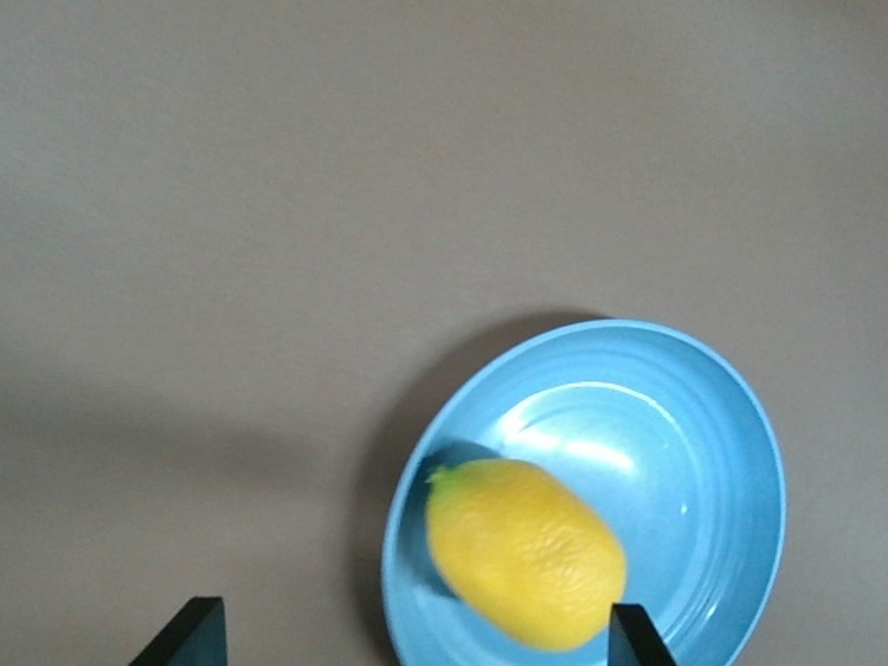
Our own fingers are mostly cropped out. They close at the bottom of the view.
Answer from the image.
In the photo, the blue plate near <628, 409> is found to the right of the gripper.
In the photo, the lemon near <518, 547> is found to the right of the gripper.
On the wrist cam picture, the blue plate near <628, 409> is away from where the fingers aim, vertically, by 4 cm up.
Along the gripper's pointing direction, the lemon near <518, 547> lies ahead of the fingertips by 7 cm.
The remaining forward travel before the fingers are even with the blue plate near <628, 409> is 14 cm.
